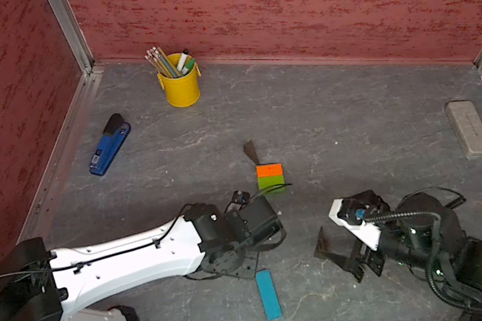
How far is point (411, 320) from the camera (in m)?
0.801
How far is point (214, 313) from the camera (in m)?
0.806
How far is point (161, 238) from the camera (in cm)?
52.2
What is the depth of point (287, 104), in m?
1.139
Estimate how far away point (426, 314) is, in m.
0.808
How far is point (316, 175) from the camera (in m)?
1.002
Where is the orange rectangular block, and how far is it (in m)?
(267, 169), 0.977 m
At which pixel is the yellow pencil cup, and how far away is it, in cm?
(182, 91), 110.9 cm
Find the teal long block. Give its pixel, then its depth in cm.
(265, 281), 83.4 cm
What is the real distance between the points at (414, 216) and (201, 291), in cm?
48.2
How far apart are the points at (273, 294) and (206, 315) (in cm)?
13.6
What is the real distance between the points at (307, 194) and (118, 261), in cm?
56.3
